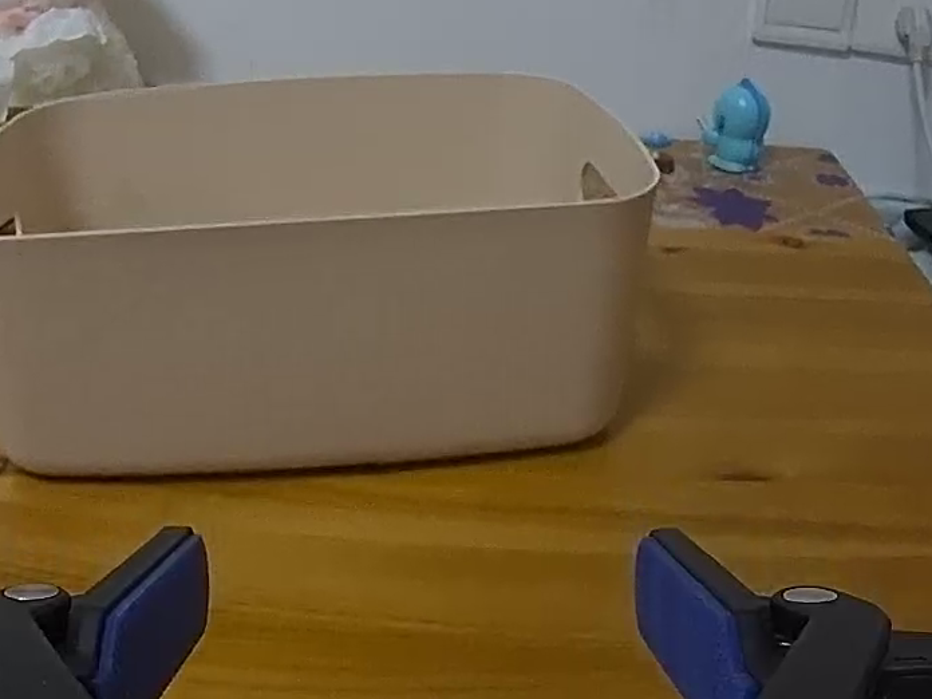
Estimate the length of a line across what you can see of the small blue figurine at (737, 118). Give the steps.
Real size: about 7.4 cm
Edges: (724, 172), (747, 78)
Size in the image = sqrt((747 - 724)^2 + (172 - 78)^2) = 97 px
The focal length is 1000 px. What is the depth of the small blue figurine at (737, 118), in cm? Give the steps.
Depth = focal length * real size / size in the image = 1000 * 7.4 / 97 = 76.3 cm
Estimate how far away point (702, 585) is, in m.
0.110
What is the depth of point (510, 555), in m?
0.362
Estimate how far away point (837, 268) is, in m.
0.584
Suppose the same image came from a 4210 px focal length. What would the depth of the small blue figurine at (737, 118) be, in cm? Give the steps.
Depth = focal length * real size / size in the image = 4210 * 7.4 / 97 = 321.2 cm
